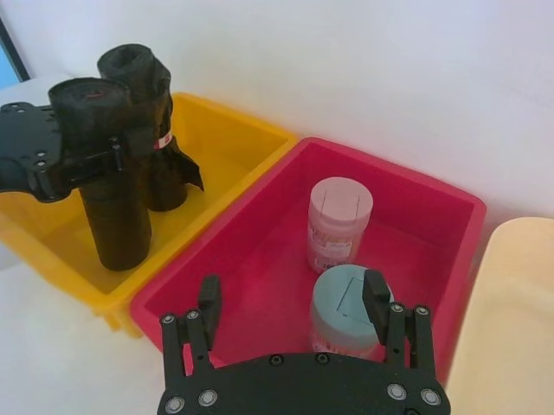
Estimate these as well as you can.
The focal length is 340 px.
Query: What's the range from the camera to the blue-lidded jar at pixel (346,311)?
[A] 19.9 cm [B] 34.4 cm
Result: [A]
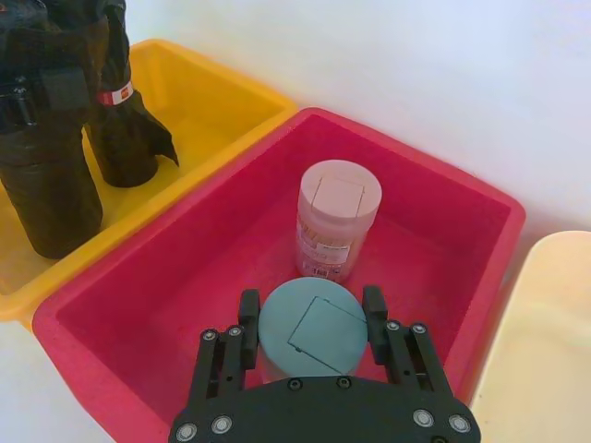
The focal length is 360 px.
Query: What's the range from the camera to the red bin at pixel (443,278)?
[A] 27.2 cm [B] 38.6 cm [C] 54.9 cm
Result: [A]
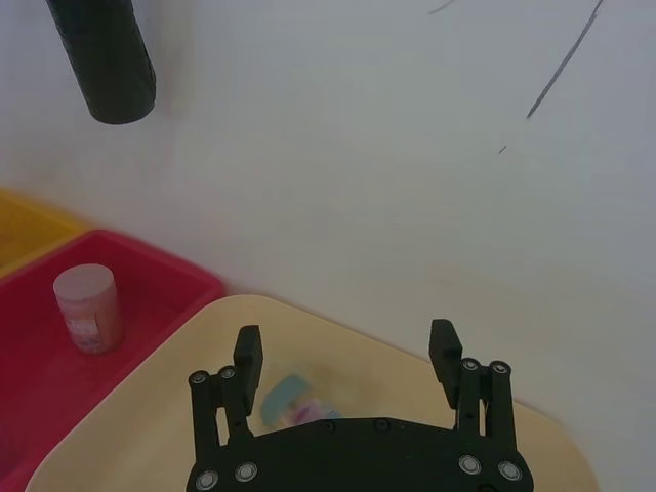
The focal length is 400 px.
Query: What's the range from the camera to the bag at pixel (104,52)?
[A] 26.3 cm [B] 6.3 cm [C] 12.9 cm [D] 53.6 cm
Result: [A]
